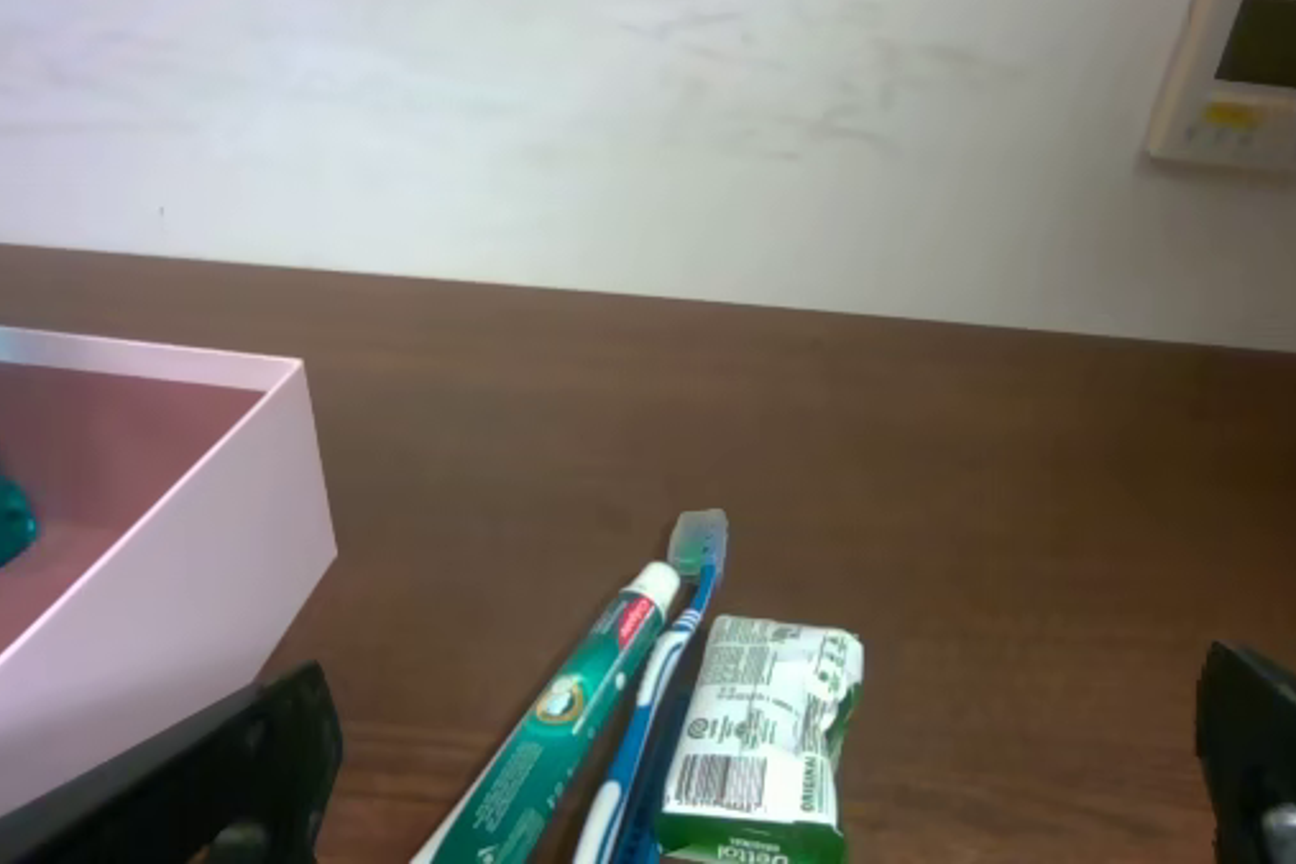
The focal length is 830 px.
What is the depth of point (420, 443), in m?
0.427
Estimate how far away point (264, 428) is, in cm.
27.7
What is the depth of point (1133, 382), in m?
0.591
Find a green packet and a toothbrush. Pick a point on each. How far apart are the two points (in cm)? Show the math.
Green packet: pixel (750, 796), depth ~ 23.5 cm
Toothbrush: pixel (699, 543), depth ~ 36.0 cm
Difference across the image ~ 5.5 cm
Depth difference = 36.0 - 23.5 = 12.5 cm
Distance = sqrt(difference across the image**2 + depth difference**2) = sqrt(5.5**2 + 12.5**2) = 13.7 cm
